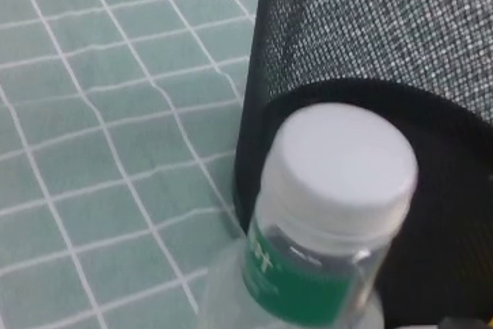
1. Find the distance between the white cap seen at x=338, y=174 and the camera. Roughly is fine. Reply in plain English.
Around 22 cm.
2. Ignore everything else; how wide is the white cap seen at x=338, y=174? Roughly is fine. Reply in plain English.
I'd say 4 cm.
